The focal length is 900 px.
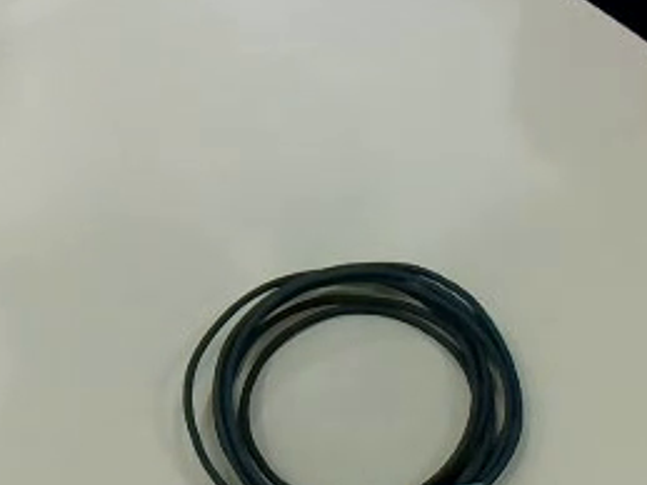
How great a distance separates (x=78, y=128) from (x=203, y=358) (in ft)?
0.623

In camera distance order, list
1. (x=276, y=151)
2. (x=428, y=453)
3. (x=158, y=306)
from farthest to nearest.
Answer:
(x=276, y=151)
(x=158, y=306)
(x=428, y=453)

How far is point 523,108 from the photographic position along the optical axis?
0.550 metres

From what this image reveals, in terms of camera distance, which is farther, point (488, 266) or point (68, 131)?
point (68, 131)

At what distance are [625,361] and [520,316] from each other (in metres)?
0.060

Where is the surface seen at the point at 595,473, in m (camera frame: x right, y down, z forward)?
(0.130, 0.109, 0.407)

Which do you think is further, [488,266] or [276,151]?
[276,151]

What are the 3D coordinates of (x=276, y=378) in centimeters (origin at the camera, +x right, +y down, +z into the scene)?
(-2.4, 6.7, 44.5)

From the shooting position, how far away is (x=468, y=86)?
0.565 m

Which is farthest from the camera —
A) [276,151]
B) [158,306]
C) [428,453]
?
[276,151]

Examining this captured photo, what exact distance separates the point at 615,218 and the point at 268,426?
0.230 metres

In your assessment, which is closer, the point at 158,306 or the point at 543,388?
the point at 543,388

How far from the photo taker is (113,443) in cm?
42.6

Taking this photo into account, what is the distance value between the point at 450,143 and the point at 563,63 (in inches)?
4.32

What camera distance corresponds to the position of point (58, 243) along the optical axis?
501mm

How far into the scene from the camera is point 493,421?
1.374 feet

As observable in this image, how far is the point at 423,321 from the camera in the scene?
1.501 feet

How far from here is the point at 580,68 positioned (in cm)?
57.4

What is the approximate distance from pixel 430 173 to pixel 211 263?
0.137 metres

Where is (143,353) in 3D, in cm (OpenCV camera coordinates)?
(-9.3, 5.5, 45.6)

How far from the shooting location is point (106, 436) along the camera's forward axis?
1.406ft

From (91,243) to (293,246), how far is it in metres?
0.115

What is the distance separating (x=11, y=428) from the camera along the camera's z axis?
43.3 cm
